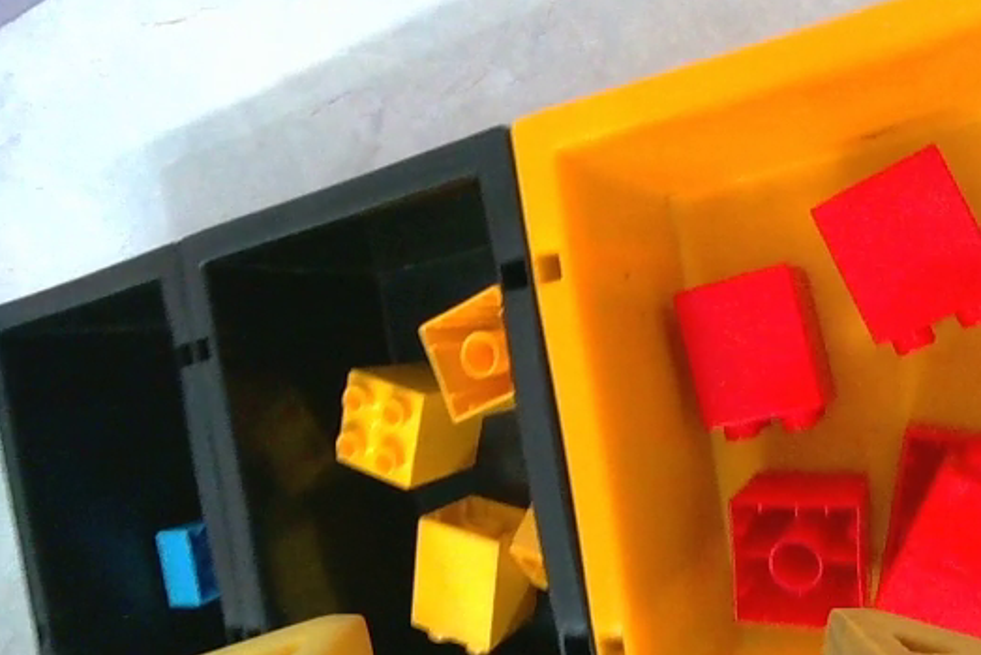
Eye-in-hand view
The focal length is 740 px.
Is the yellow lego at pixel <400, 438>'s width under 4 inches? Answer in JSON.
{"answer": true}
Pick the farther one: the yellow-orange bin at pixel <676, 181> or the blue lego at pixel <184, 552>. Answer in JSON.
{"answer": "blue lego"}
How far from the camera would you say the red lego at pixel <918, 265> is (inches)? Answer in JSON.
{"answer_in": 6.9}
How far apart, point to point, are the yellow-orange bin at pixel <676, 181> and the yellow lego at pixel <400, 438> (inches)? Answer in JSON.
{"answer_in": 4.6}
